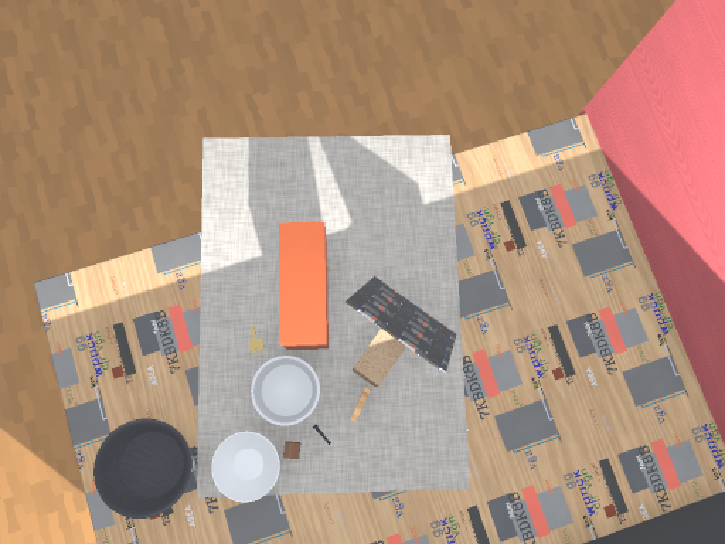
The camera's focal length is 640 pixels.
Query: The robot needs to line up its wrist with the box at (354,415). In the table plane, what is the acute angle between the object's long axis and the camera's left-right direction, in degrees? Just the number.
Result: 65
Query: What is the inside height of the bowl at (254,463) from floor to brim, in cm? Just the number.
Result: 3
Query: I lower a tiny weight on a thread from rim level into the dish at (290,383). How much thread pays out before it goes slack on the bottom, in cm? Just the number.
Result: 3
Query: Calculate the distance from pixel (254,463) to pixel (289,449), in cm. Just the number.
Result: 7
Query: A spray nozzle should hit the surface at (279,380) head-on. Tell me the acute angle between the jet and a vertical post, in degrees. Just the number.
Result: 0
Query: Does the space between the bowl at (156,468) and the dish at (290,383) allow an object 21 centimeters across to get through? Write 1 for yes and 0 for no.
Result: 0
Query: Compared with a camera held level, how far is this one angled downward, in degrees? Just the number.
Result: 79
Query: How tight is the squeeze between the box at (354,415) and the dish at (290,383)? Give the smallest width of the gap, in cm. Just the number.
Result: 6
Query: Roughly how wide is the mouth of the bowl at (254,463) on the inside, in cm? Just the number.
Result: 11
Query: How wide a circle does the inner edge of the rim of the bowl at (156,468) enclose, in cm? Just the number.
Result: 14
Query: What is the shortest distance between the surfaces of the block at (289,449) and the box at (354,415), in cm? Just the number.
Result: 9
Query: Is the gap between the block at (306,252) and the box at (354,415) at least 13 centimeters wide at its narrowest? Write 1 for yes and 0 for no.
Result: 0
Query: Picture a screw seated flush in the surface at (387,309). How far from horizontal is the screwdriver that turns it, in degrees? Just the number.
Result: 24
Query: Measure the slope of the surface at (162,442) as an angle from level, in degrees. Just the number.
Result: 1
